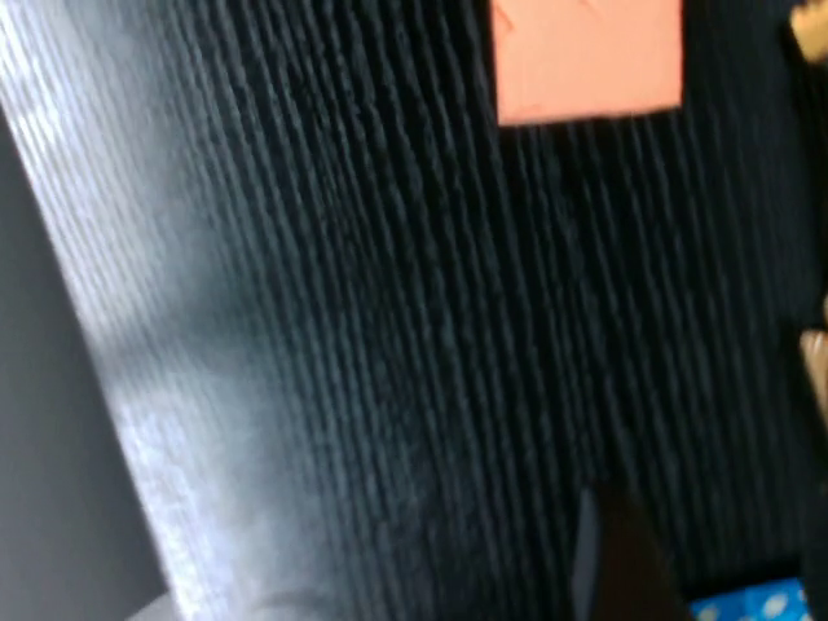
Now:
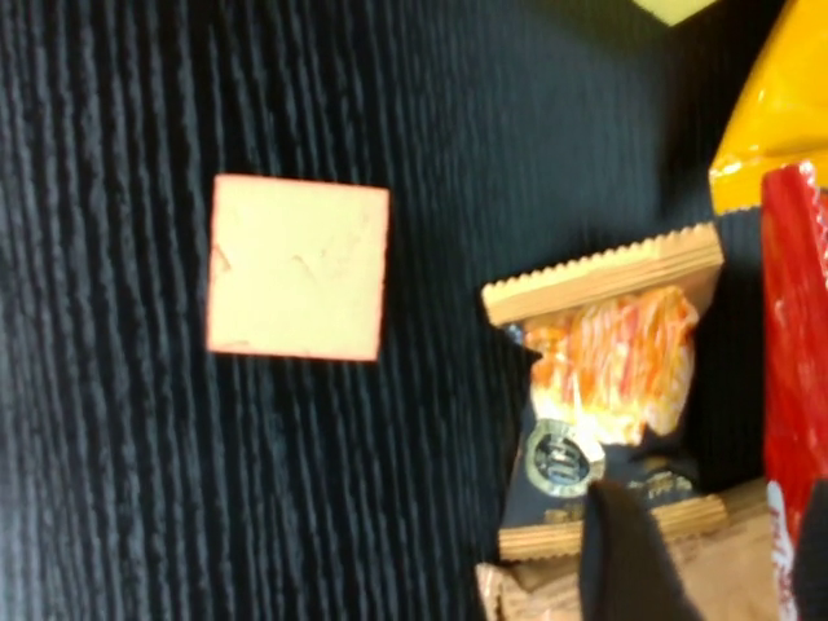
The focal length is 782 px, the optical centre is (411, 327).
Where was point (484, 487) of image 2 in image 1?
[805, 251]
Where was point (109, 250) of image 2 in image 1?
[386, 51]
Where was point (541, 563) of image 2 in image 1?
out of view
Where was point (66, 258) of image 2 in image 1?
[349, 65]
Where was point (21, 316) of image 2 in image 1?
[319, 130]
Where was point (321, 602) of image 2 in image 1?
on the gripper
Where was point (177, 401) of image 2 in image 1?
[468, 195]
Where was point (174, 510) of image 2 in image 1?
[478, 300]
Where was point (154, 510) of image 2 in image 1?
[460, 302]
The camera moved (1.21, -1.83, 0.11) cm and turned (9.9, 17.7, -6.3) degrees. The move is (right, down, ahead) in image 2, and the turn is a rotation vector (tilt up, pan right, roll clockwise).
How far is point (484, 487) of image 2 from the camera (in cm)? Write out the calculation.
In image 1: (805, 251)
Lens distortion: small
With the camera's turn undone = (805, 251) rotated by (-9.9, -17.7, 6.3) degrees = (534, 415)
Parallax in y = 415 − 487 = -72 px
Pixels from centre = 415 − 327 = 88 px
Depth = (focal length × move down − pixels from centre × move ahead) / parallax = (782 × (-1.83) − 88 × 0.11) / (-72) = (-1431.06 − 9.68) / (-72) = -1440.74 / (-72) = 20.0 cm
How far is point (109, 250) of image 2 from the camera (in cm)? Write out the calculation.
In image 1: (386, 51)
Lens distortion: small
With the camera's turn undone = (386, 51) rotated by (-9.9, -17.7, 6.3) degrees = (165, 171)
Parallax in y = 171 − 250 = -79 px
Pixels from centre = 171 − 327 = -156 px
Depth = (focal length × move down − pixels from centre × move ahead) / parallax = (782 × (-1.83) − (-156) × 0.11) / (-79) = (-1431.06 − (-17.16)) / (-79) = -1413.9 / (-79) = 17.9 cm
